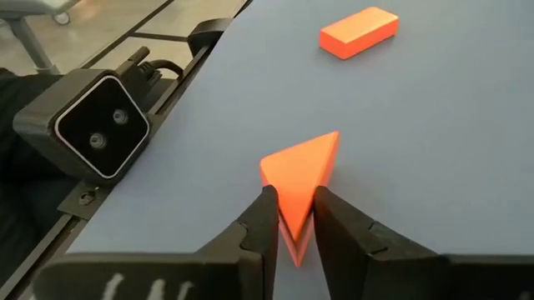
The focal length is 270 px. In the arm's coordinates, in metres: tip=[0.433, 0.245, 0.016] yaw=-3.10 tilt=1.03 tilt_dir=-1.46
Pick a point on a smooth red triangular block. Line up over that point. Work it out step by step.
Smooth red triangular block: pixel (301, 173)
Where the gripper would land: (294, 196)
Offset right in the picture ≈ 0.003 m
Offset up in the picture ≈ 0.006 m
Picture right, in the arm's axes = (cos(yaw), sin(yaw)) = (cos(-3.10), sin(-3.10)) = (-0.999, -0.042)
Picture up, in the arm's axes = (-sin(yaw), cos(yaw)) = (0.042, -0.999)
Move = offset right * picture right + offset up * picture up = 0.003 * (-0.999, -0.042) + 0.006 * (0.042, -0.999) = (-0.003, -0.006) m
Target = tip + move = (0.433, 0.245) + (-0.003, -0.006) = (0.430, 0.239) m
Distance to move = sqrt((-0.003)^2 + (-0.006)^2) = 0.007 m
Lined up before moving (within 0.02 m)? 0.007 < 0.02, so yes
